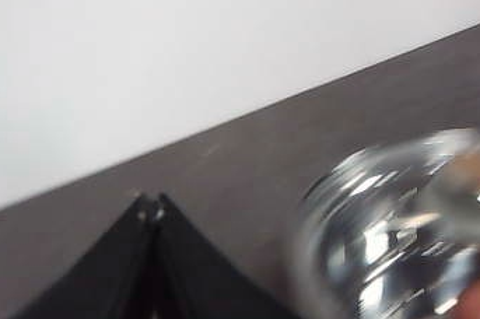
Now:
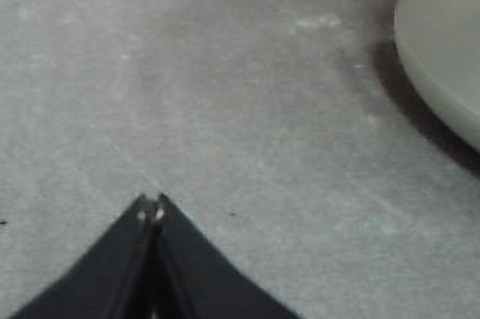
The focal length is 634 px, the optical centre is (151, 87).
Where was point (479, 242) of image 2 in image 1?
out of view
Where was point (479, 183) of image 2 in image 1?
out of view
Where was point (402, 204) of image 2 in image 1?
out of view
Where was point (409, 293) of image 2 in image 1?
out of view
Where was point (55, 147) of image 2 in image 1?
out of view
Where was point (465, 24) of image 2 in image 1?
out of view
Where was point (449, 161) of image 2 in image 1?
out of view
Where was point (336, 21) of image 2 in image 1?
out of view
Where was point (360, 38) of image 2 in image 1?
out of view
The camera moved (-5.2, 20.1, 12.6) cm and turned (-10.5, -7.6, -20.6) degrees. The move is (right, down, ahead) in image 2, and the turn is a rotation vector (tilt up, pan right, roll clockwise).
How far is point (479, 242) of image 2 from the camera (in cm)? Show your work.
Same point in image 1: out of view, so can't triangulate
Depth ≈ 27.1 cm
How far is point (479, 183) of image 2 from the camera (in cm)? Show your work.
Same point in image 1: out of view, so can't triangulate
Depth ≈ 30.1 cm
